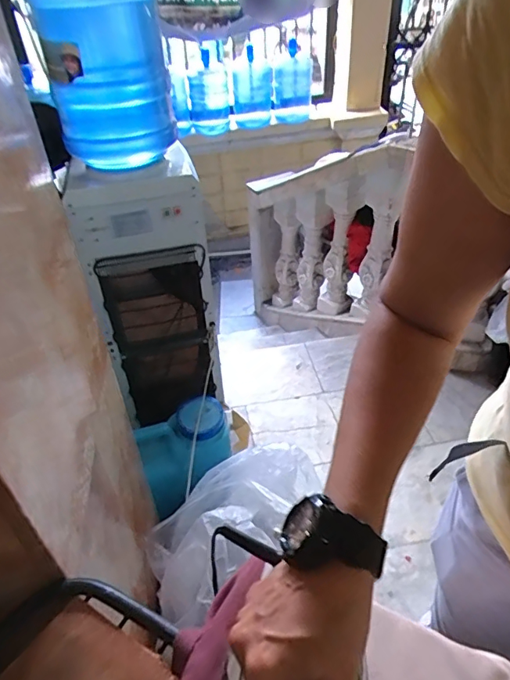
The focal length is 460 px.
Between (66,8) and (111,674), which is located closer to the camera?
(111,674)

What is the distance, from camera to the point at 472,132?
0.774 ft

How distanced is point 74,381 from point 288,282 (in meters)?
1.971

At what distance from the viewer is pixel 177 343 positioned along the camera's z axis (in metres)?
1.320

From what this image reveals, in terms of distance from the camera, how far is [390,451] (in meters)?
0.352

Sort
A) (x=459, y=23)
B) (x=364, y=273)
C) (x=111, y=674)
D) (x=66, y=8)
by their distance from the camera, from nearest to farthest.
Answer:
(x=459, y=23)
(x=111, y=674)
(x=66, y=8)
(x=364, y=273)

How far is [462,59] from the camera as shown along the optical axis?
0.719ft

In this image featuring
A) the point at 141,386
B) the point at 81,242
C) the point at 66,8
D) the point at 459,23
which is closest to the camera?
the point at 459,23

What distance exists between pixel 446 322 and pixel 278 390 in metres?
1.417

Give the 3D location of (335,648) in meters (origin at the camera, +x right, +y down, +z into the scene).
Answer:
(0.048, 0.181, 0.281)

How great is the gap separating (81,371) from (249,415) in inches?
42.92

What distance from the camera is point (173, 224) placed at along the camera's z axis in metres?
1.085

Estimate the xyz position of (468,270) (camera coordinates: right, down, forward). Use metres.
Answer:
(0.146, -0.048, 0.318)

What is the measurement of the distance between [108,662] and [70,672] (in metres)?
0.033

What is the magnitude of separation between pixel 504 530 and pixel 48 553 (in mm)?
429

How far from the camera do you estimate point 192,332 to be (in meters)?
1.323

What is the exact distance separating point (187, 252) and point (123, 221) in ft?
0.561

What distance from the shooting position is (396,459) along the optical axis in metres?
0.351

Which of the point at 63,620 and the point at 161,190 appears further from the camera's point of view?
the point at 161,190

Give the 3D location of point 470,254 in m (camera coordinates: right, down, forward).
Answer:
(0.141, -0.056, 0.305)

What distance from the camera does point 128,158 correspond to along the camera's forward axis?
984 millimetres

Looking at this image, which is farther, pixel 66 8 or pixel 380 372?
pixel 66 8

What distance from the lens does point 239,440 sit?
144.8 cm
